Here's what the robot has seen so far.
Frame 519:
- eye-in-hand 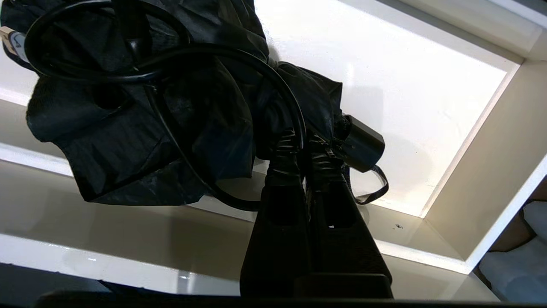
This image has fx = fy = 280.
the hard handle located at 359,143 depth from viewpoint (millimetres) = 221
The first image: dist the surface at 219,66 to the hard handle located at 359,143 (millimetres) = 133
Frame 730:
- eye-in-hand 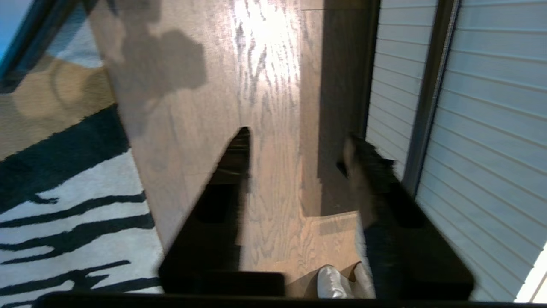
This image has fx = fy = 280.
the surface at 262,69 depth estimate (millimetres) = 524
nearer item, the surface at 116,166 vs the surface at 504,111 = surface at 504,111
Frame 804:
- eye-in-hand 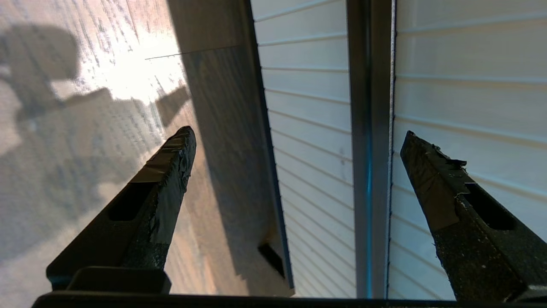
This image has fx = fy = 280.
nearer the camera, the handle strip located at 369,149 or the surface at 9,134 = handle strip located at 369,149
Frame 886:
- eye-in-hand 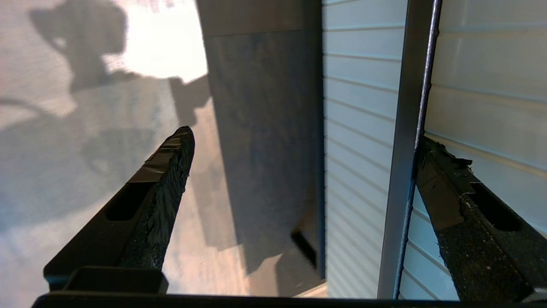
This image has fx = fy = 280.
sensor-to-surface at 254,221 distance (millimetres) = 435
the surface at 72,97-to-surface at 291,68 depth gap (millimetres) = 78
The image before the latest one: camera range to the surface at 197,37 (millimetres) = 340
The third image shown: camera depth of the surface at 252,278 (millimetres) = 491
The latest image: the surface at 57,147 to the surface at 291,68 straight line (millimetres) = 289
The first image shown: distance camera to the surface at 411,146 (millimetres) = 253
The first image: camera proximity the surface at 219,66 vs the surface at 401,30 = surface at 219,66
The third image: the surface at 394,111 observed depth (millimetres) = 146
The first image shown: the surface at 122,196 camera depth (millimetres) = 139
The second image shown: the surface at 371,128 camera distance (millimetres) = 480
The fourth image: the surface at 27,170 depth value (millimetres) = 296
